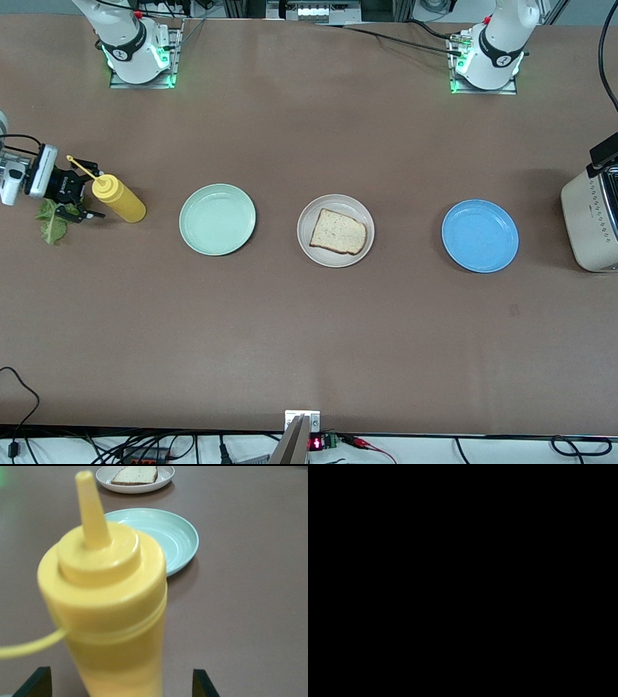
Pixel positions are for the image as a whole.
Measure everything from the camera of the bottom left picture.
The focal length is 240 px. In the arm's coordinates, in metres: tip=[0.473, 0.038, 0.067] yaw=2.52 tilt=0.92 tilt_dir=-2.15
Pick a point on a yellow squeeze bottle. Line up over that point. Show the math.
Yellow squeeze bottle: at (105, 623)
Going straight down, the gripper lands at: (124, 674)
Offset right in the picture ≈ 0.000 m
Offset up in the picture ≈ -0.016 m, ignoring height (the point only appears above the landing spot because of the viewpoint)
Picture right, in the arm's axes = (cos(yaw), sin(yaw)) = (cos(2.52), sin(2.52)) = (-0.813, 0.582)
Picture up, in the arm's axes = (-sin(yaw), cos(yaw)) = (-0.582, -0.813)
Move = offset right · picture right + offset up · picture up = 0.000 · (-0.813, 0.582) + (-0.016) · (-0.582, -0.813) = (0.009, 0.013) m
New position = tip + move = (0.473, 0.038) + (0.009, 0.013) = (0.482, 0.051) m
Length of the move = √(0.009² + 0.013²) = 0.016 m
Lined up before moving (within 0.02 m)? 0.016 < 0.02, so yes
